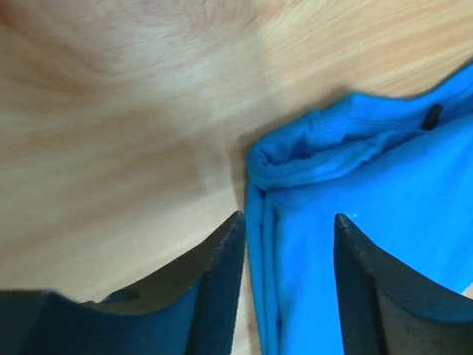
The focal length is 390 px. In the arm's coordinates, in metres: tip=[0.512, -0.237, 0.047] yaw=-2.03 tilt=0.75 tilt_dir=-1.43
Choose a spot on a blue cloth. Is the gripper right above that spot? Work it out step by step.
Blue cloth: at (430, 194)
Where the gripper would land: (252, 195)
Gap right in the image ~ 0.109 m
Gap up in the image ~ -0.029 m
Image right, in the arm's axes = (cos(yaw), sin(yaw)) = (cos(-2.03), sin(-2.03)) = (-0.443, -0.896)
Image up, in the arm's axes = (-sin(yaw), cos(yaw)) = (0.896, -0.443)
Move = gap right * image right + gap up * image up = 0.109 * (-0.443, -0.896) + (-0.029) * (0.896, -0.443) = (-0.074, -0.085) m
New position = tip + move = (0.512, -0.237) + (-0.074, -0.085) = (0.438, -0.322) m
Distance to move = sqrt((-0.074)**2 + (-0.085)**2) = 0.113 m
Lined up (within 0.02 m)? 0.113 >= 0.02, so no
